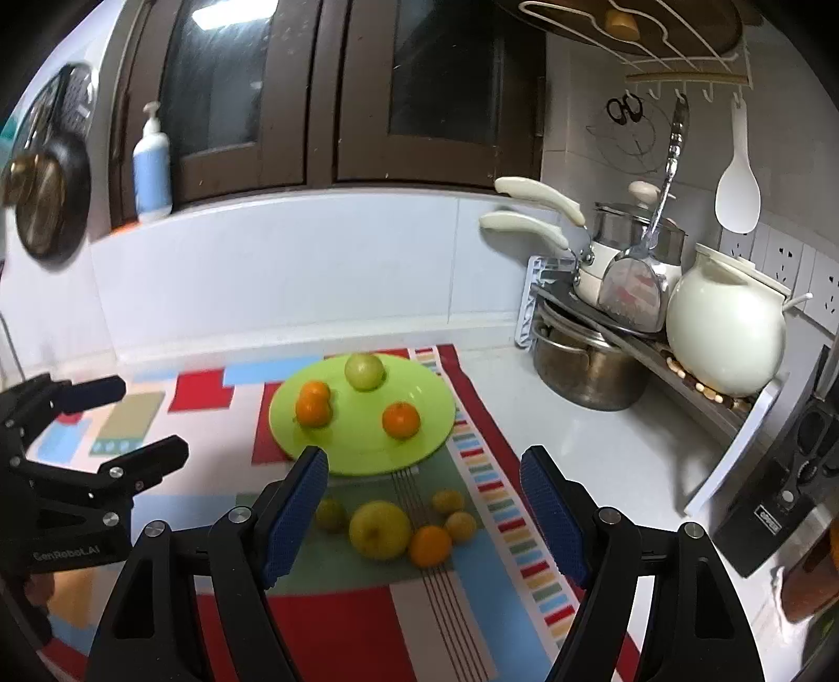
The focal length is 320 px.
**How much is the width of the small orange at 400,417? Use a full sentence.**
The estimated width of the small orange at 400,417 is 4.1 cm.

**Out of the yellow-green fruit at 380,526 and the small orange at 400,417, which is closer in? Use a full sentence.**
Out of the yellow-green fruit at 380,526 and the small orange at 400,417, closest to the camera is the yellow-green fruit.

